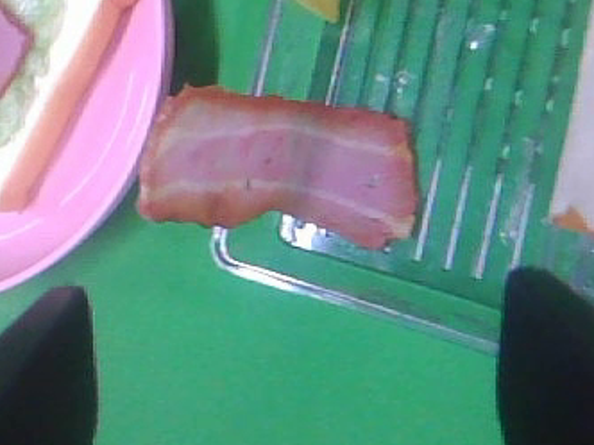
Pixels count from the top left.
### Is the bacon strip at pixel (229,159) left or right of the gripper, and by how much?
left by 0.014 m

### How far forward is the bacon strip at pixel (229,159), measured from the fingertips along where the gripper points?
roughly 0.162 m

